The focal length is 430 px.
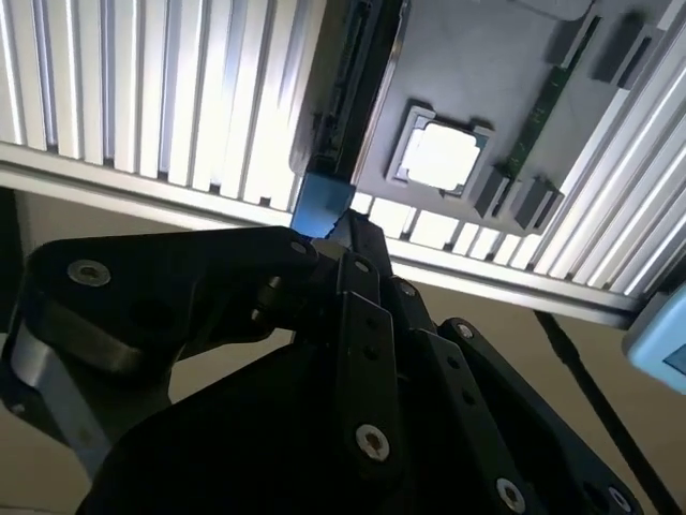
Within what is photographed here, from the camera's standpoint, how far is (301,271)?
0.362 ft

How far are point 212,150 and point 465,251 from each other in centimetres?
21.8

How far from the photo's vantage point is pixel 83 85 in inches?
11.47

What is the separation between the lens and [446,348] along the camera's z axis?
102 mm

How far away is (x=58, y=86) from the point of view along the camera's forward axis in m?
0.292

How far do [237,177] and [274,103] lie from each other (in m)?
0.064

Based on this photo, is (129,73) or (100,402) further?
(129,73)

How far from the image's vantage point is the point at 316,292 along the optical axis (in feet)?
0.372

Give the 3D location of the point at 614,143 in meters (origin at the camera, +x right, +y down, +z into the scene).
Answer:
(0.200, -0.082, 0.308)

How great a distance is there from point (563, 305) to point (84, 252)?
0.399 metres

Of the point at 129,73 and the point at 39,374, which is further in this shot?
the point at 129,73

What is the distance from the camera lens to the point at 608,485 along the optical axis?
85mm

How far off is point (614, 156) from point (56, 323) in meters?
0.361

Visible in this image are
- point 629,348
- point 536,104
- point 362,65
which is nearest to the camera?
point 362,65

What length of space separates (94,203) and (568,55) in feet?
1.158

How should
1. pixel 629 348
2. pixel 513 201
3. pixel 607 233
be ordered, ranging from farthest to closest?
pixel 629 348
pixel 607 233
pixel 513 201

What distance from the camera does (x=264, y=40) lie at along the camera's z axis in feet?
0.902

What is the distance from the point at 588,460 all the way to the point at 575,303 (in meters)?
0.340

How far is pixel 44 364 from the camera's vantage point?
0.070 m

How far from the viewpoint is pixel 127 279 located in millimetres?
78

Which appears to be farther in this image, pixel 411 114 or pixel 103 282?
pixel 411 114

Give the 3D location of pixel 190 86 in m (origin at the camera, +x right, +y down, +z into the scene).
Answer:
(-0.104, -0.117, 0.291)

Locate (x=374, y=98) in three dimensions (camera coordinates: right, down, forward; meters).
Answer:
(0.012, -0.055, 0.148)
